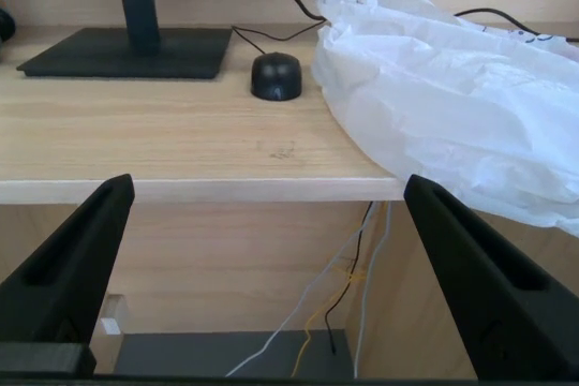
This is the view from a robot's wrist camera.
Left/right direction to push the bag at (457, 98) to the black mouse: left.
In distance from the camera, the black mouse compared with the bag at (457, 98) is farther.
